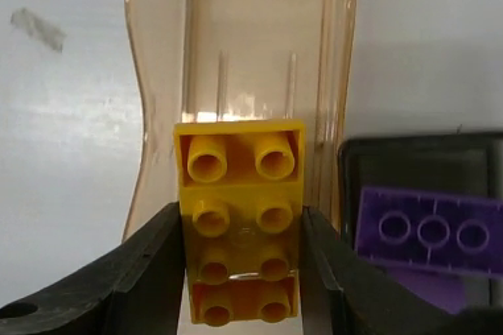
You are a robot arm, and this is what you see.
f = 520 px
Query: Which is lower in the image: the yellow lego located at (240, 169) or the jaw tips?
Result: The jaw tips are lower in the image.
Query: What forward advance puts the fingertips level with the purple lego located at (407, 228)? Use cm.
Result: Still 3.2 cm.
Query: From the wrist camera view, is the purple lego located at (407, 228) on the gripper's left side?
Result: no
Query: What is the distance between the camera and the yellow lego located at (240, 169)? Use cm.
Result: It's roughly 12.9 cm from the lens.
